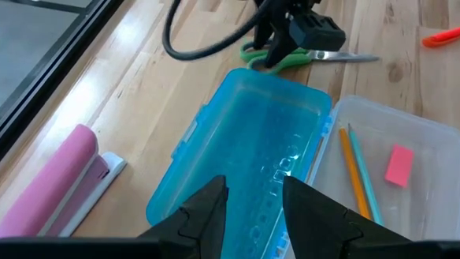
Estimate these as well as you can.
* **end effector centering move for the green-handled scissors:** Right 8.4 cm; up 4.9 cm
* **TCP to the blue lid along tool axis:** 20.6 cm
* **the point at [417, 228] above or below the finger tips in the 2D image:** Below
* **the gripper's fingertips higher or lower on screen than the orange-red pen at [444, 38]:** Lower
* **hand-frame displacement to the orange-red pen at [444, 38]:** Right 28.3 cm; up 7.4 cm; forward 28.9 cm
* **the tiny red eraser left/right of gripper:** Right
